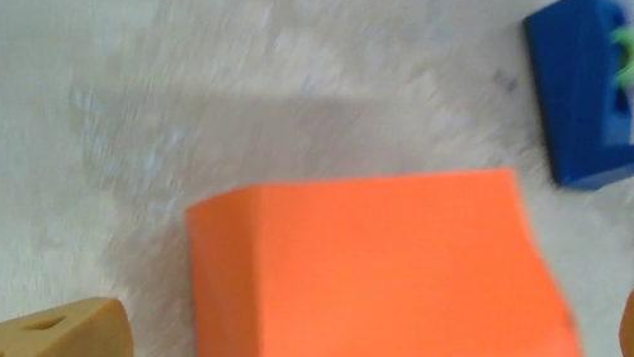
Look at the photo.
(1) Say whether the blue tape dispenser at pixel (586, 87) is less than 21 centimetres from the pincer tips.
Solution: no
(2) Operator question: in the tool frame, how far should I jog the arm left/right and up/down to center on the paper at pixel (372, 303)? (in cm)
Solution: right 0.1 centimetres and down 4.2 centimetres
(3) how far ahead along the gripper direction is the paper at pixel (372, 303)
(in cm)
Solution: 4.6 centimetres
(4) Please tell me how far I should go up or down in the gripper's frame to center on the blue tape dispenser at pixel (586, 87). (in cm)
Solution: down 6.1 centimetres
